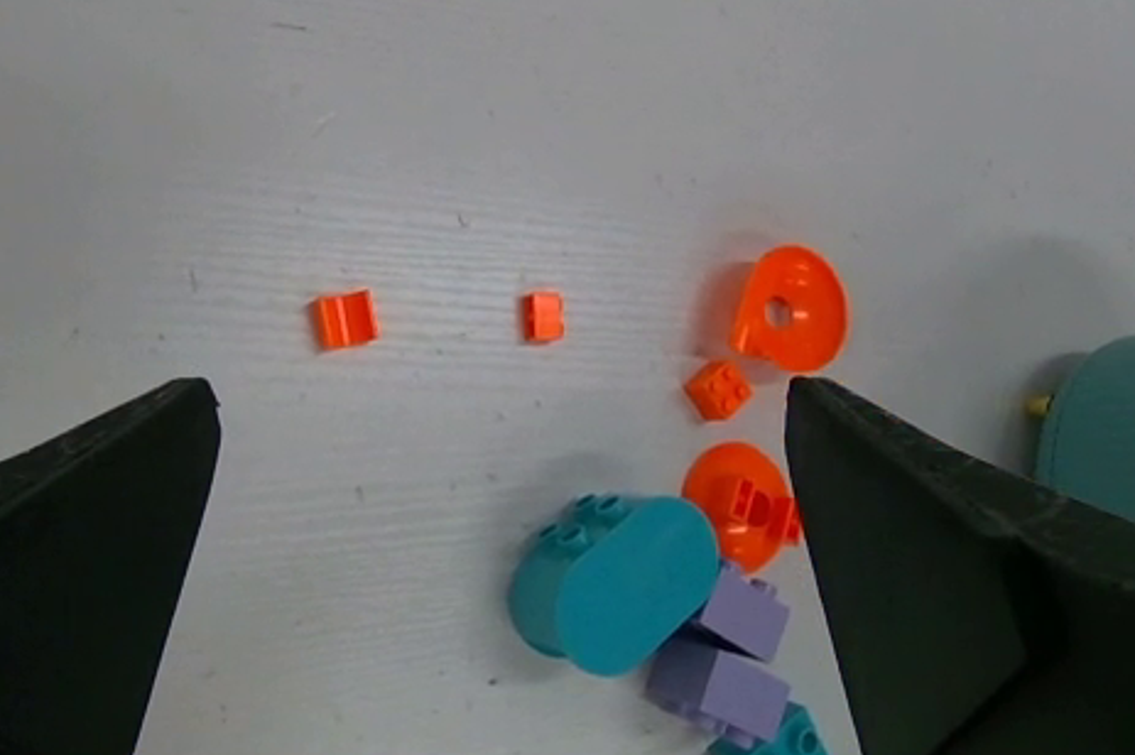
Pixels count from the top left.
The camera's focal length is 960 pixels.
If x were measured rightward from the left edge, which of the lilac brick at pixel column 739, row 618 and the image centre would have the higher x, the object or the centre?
The object
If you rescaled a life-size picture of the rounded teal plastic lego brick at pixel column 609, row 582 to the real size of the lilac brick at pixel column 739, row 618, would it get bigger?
No
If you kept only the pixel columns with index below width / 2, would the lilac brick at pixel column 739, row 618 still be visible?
No
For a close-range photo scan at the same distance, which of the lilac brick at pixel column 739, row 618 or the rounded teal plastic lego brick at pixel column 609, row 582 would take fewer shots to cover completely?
The lilac brick
